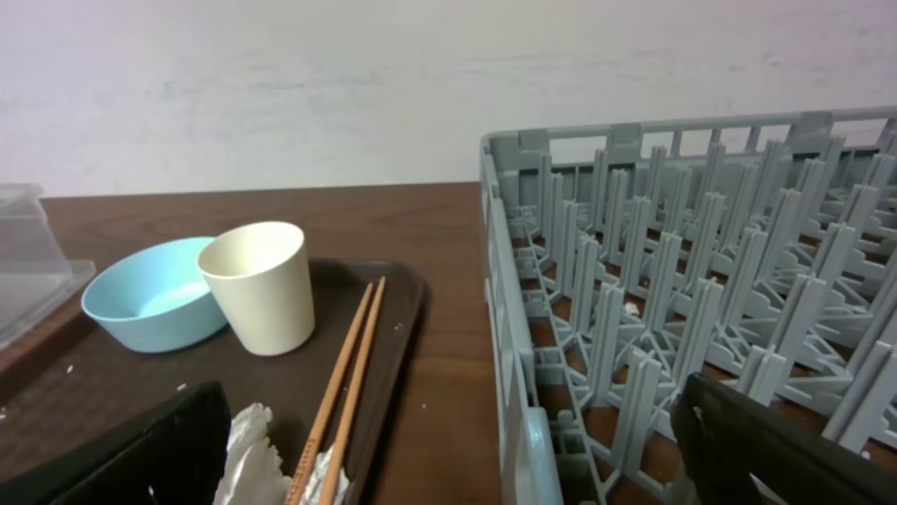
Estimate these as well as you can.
**What is the two-direction offset between the gripper axis and the wooden chopstick seen at (313, 443) in centimeters?**
left: 8.0; down: 14.7

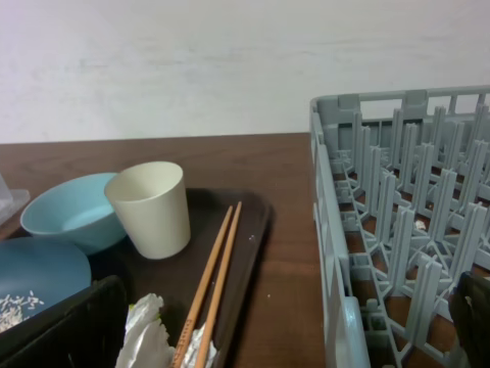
**What is the two-direction offset between the gripper axis and the wooden chopstick seen at (190, 322) in centimeters?**
left: 7.8; down: 14.8

